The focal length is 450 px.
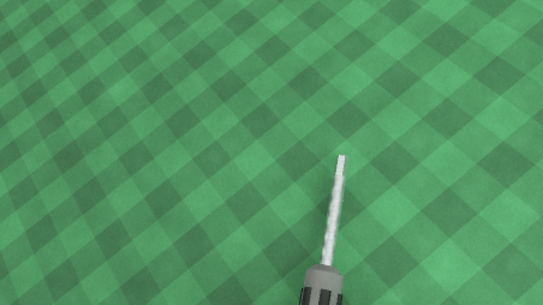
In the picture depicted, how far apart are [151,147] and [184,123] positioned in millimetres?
22

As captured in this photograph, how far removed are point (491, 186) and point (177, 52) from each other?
7.31 inches

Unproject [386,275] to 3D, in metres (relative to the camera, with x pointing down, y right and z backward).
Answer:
(0.050, 0.047, -0.182)

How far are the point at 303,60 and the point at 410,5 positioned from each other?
6.3cm

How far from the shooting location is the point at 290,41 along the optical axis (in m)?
0.250

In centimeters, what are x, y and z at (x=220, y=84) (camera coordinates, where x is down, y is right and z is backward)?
(-3.8, -2.8, -25.0)

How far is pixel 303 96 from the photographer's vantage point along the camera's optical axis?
23.2 cm

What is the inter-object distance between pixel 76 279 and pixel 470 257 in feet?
0.595

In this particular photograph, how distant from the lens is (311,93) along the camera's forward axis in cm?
23.1

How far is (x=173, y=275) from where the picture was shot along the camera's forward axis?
20.6 cm

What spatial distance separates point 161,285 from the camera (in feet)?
0.675

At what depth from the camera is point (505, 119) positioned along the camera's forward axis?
198mm

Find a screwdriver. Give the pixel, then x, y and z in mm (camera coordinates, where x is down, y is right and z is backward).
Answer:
[321, 298], at (55, 19, -169)

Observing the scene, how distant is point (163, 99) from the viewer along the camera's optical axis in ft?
0.841

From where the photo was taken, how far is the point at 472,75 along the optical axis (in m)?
0.212
